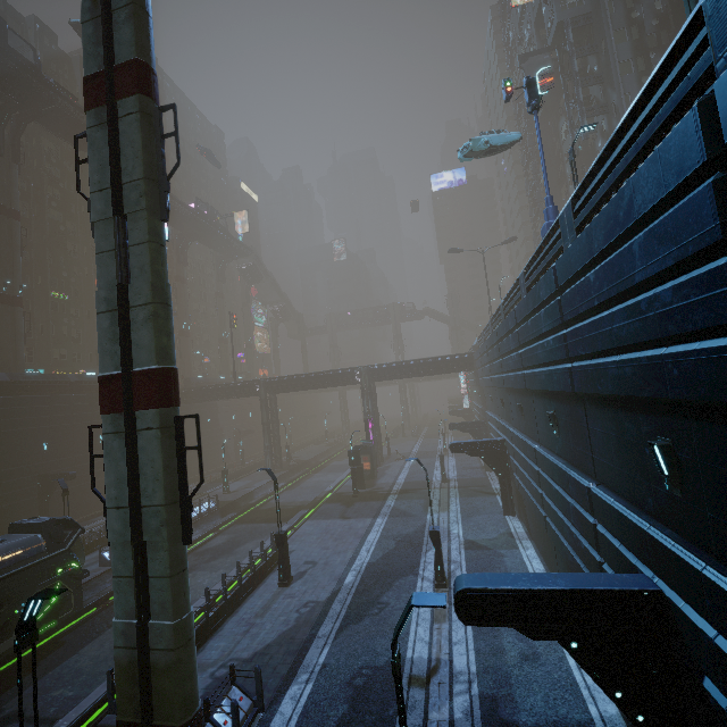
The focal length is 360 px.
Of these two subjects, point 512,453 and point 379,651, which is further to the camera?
point 512,453

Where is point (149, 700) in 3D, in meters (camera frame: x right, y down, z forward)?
(-5.45, 8.58, 9.26)

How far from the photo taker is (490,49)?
252 ft

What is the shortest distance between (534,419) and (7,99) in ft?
179

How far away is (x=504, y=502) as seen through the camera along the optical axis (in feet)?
78.0

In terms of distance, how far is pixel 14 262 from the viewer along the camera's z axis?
36.3m

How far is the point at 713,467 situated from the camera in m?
5.03

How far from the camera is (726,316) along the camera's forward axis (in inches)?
165

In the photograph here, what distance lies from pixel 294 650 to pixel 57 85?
54.5 metres

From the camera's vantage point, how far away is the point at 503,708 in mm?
9914

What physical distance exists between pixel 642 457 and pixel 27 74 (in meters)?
53.8

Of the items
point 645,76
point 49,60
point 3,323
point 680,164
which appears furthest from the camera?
point 49,60

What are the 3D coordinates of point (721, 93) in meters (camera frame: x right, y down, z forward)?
(3.82, -2.87, 3.87)

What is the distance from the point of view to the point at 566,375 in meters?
10.1

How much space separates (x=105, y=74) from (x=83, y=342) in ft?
164

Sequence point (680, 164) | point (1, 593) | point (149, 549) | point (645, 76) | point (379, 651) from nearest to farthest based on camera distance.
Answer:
point (680, 164) → point (149, 549) → point (379, 651) → point (1, 593) → point (645, 76)

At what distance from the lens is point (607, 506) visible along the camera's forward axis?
8.38 m

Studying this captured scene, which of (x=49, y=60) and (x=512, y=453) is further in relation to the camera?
(x=49, y=60)

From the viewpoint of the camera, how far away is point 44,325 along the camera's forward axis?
144 ft

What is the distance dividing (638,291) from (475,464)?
3598 cm

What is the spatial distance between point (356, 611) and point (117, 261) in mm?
15457

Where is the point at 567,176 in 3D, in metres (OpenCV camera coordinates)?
(25.15, -23.05, 44.84)

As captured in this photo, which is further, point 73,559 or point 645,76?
point 645,76
